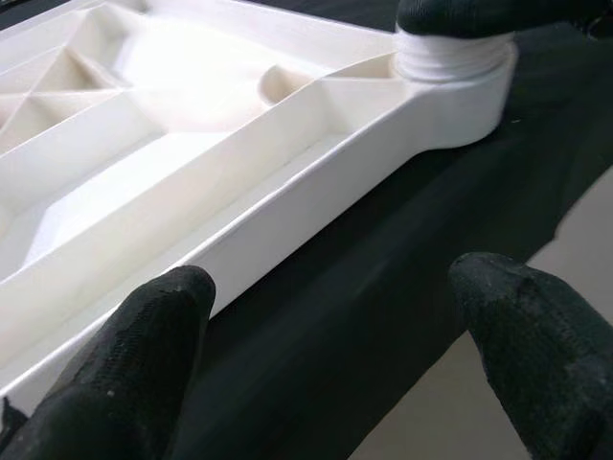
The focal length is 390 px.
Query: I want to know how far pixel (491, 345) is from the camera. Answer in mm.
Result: 81 mm
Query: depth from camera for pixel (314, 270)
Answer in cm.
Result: 14.3 cm
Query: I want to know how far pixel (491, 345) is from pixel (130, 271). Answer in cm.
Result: 13.0 cm
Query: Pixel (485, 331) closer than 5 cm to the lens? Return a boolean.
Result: False
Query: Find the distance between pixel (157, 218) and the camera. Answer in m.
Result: 0.152 m
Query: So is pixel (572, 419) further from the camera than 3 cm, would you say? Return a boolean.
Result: True
